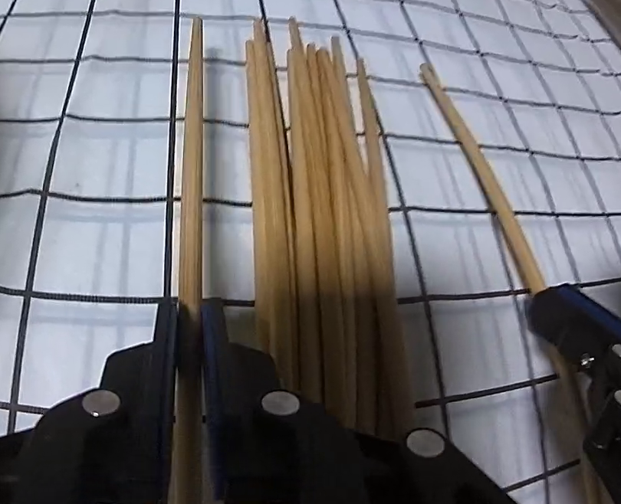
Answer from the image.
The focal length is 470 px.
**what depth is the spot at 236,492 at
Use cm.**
Its depth is about 7.0 cm.

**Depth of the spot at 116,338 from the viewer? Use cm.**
That's 13.7 cm.

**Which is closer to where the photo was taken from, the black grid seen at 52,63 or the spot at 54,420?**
That's the spot at 54,420.

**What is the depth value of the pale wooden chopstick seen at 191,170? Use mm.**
Looks like 162 mm.

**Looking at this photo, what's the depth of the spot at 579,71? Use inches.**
The depth is 11.5 in.

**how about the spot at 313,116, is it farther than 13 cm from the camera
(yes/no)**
yes

